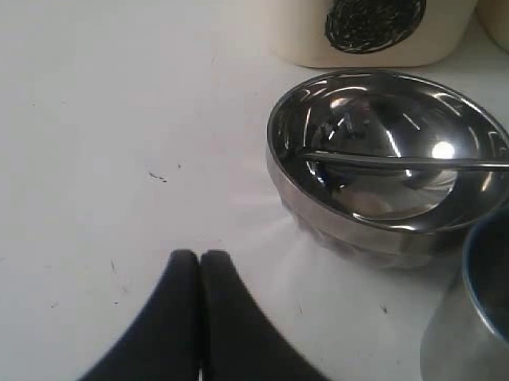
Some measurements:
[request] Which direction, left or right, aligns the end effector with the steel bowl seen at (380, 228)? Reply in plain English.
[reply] For alignment with the steel bowl seen at (380, 228), the direction of travel is right.
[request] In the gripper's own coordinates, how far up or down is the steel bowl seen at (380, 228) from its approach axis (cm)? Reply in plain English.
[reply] The up/down move of the end effector in its own frame that lines it up with the steel bowl seen at (380, 228) is 3.3 cm down.
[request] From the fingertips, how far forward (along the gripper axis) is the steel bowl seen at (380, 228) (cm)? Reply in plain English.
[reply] Measured along the approach axis, the fingertips are short of the steel bowl seen at (380, 228) by 8.8 cm.
